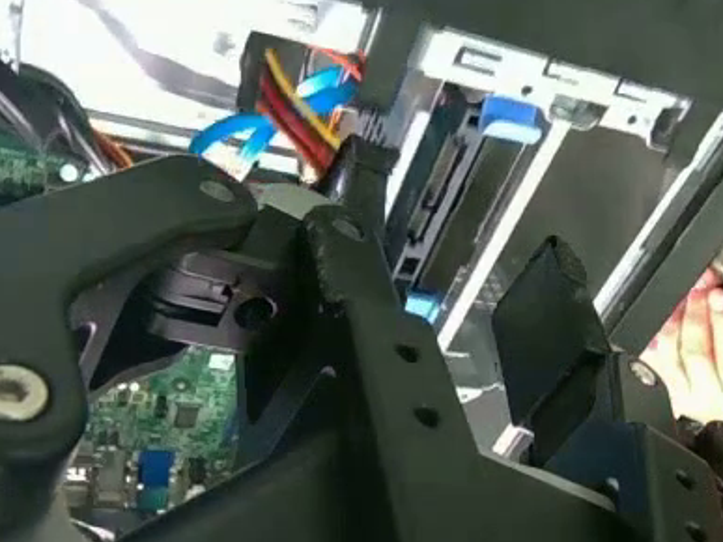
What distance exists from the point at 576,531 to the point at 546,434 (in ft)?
0.155

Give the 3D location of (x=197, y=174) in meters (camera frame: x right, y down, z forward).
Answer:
(-0.025, -0.015, 0.115)

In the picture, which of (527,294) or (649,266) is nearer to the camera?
(527,294)

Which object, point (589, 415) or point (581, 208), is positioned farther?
point (581, 208)

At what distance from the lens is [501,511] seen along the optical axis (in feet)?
0.244

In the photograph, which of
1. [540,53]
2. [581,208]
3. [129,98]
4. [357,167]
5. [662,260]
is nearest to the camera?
[357,167]

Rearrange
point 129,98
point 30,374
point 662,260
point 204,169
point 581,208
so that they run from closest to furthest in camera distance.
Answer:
point 30,374 < point 204,169 < point 662,260 < point 581,208 < point 129,98

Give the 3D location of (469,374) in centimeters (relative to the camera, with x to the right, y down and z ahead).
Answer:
(4.3, 4.0, 28.8)

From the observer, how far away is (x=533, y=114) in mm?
204

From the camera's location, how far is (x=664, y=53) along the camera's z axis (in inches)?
7.15

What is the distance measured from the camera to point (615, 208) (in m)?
0.257

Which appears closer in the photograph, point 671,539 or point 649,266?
point 671,539

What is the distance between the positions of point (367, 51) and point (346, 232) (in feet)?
0.238

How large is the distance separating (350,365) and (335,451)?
11mm

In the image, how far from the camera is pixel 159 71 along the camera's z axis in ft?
1.149

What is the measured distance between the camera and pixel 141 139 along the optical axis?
36.8 centimetres

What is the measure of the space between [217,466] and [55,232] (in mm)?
459

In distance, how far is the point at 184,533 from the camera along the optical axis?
0.219 feet

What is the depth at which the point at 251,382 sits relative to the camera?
0.388 ft

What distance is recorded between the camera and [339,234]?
0.395 feet

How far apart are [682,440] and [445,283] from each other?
139 millimetres

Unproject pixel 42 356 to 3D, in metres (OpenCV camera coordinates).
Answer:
(-0.030, 0.008, 0.072)

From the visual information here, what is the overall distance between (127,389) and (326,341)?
39.0 cm
